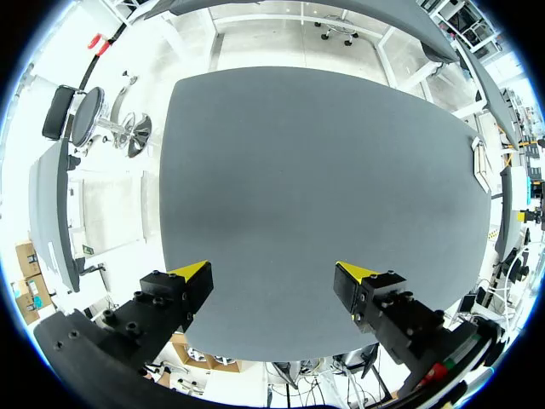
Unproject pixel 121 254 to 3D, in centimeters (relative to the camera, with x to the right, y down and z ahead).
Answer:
(-70.4, 24.1, 59.5)

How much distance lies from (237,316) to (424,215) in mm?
490

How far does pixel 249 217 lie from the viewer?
319 millimetres

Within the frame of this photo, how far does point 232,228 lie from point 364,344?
0.48 metres

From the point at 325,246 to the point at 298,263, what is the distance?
0.197ft

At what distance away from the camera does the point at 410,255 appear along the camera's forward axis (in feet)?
1.05

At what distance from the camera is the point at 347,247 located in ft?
1.05

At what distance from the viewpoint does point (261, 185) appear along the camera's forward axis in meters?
0.32

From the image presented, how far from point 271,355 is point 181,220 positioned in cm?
39.2

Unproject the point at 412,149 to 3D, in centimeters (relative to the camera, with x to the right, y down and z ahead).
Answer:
(32.5, -12.3, 31.1)

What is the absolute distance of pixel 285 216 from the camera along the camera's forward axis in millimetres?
319

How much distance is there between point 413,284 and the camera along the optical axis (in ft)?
1.06

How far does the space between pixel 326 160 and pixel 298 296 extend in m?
0.27

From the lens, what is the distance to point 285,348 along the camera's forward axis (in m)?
0.33

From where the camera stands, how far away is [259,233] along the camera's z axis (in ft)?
1.05

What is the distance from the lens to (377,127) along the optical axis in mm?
311

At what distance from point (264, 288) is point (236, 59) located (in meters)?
0.99

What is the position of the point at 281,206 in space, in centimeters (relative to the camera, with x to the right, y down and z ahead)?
(1.6, 0.7, 31.8)
